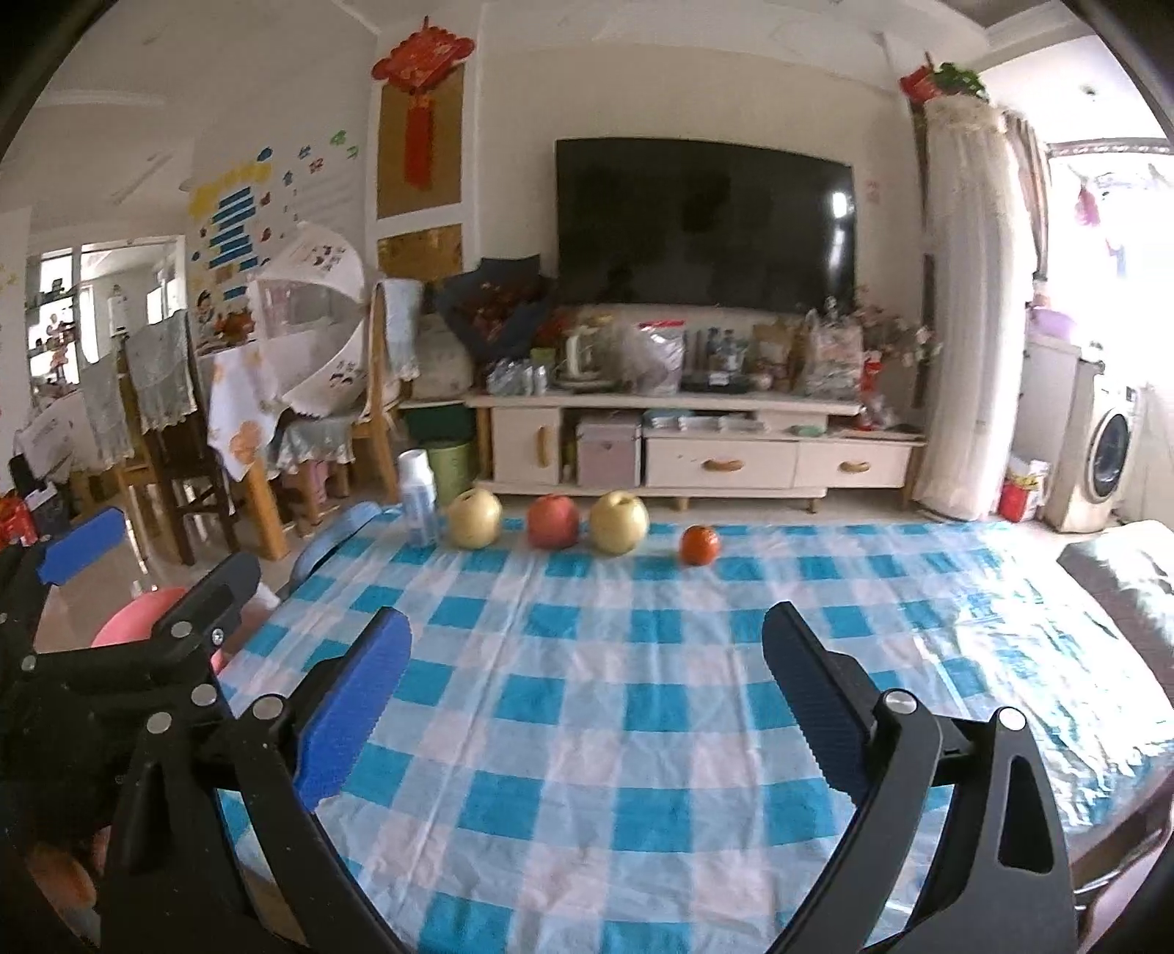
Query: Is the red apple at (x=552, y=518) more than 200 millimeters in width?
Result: Nope
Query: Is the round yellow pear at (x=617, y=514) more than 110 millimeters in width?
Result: Nope
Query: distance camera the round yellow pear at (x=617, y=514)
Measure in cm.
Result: 57.5
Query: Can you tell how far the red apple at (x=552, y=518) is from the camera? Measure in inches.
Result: 23.3
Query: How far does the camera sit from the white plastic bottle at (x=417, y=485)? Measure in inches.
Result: 22.9
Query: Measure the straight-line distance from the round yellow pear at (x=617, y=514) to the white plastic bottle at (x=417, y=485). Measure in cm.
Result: 27.0
